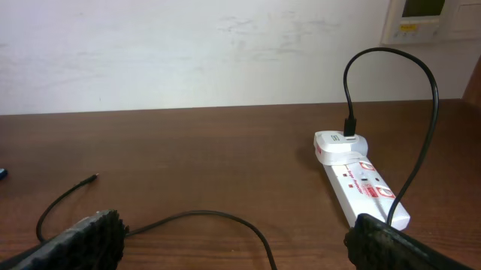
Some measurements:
* **the white casing at pixel (364, 194) L/R of the jaws:** Right
* **the white casing at pixel (364, 194) approach-axis distance ahead of gripper:** 17.6 cm
